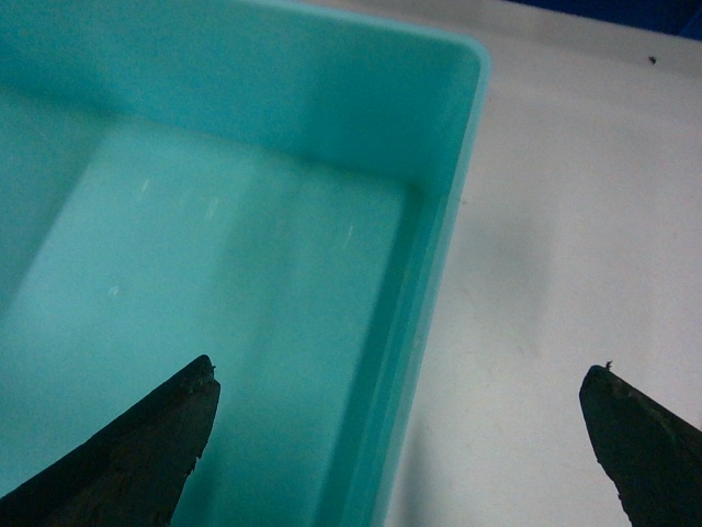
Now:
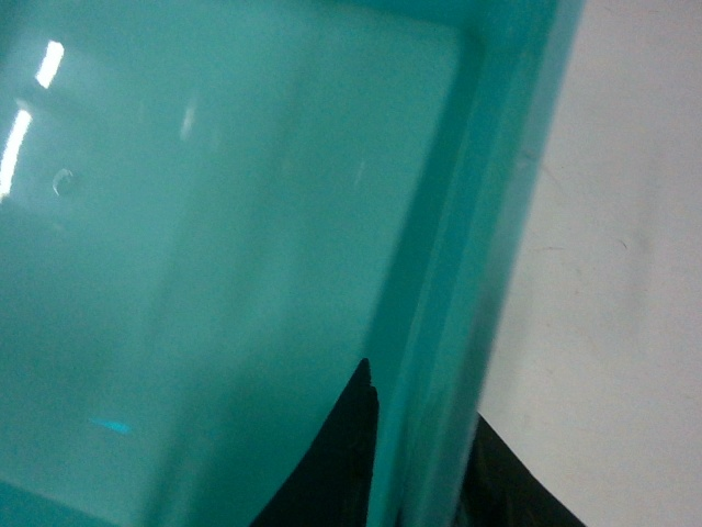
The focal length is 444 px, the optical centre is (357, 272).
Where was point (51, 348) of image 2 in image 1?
hidden
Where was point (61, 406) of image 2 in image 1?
hidden
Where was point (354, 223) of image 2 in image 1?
[352, 333]
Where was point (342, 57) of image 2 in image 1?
[346, 210]
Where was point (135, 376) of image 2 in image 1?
hidden
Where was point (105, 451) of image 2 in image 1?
hidden
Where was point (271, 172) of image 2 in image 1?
[291, 293]
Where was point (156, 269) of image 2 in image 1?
hidden
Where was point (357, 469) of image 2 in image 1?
on the gripper
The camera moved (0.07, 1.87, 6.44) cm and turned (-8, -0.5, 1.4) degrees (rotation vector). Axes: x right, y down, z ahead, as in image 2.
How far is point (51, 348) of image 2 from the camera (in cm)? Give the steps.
Match in image 1: hidden, so can't triangulate
Depth by eye ≈ 17.8 cm
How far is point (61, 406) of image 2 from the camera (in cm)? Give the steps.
Match in image 1: hidden, so can't triangulate
Depth by eye ≈ 17.5 cm
